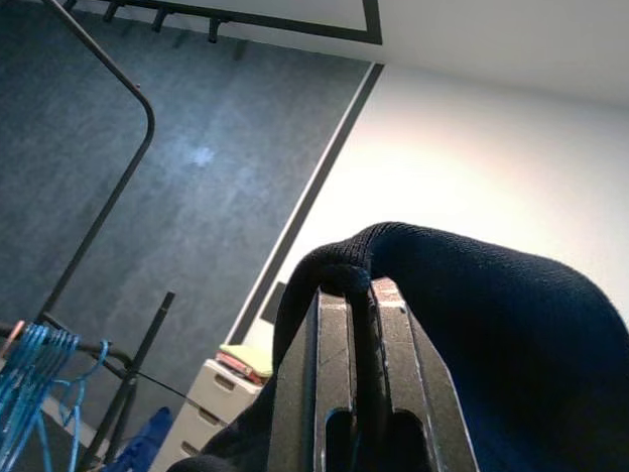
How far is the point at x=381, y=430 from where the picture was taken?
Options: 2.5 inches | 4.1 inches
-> 2.5 inches
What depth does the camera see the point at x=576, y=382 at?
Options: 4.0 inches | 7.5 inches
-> 4.0 inches
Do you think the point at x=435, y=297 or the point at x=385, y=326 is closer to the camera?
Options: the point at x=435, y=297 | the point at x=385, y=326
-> the point at x=385, y=326
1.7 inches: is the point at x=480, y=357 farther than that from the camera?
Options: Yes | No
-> Yes
